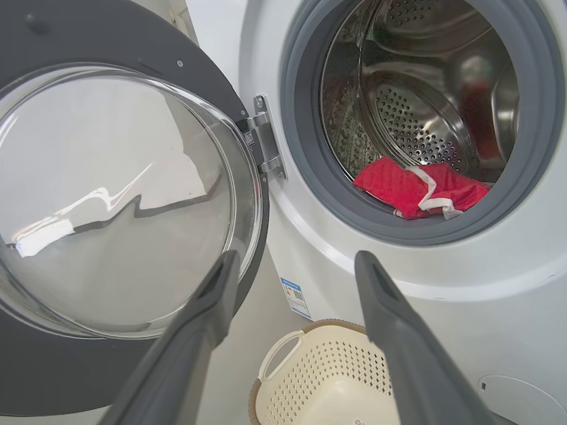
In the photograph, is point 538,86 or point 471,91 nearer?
point 538,86

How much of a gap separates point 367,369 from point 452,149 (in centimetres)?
45.8

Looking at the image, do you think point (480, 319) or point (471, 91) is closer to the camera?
point (480, 319)

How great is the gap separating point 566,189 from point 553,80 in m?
0.094

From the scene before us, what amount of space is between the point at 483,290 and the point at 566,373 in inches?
4.64

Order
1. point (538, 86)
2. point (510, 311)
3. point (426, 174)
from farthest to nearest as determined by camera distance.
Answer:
point (426, 174)
point (510, 311)
point (538, 86)

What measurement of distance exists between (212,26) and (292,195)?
0.277m

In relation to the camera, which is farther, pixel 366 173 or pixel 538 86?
pixel 366 173

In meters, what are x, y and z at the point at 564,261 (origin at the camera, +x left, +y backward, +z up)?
(-0.262, -0.256, -0.046)

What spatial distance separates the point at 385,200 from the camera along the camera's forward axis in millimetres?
429

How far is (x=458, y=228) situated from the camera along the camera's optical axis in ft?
1.079

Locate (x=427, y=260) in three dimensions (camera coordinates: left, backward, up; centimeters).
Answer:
(-19.1, -37.9, -6.4)

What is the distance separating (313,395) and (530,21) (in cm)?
56.6

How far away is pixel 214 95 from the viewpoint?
378 millimetres

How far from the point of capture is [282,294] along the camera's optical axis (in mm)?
773

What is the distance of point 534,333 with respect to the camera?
301 millimetres

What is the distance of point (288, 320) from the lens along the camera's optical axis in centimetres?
69.5

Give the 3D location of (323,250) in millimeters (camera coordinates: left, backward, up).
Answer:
(-68, -493, -66)

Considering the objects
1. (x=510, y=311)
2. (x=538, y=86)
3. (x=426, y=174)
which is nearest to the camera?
(x=538, y=86)

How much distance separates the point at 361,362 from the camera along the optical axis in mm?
482

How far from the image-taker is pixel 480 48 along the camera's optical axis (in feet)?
1.530

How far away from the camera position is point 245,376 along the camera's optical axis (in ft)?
1.946

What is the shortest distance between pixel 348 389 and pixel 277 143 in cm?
44.3
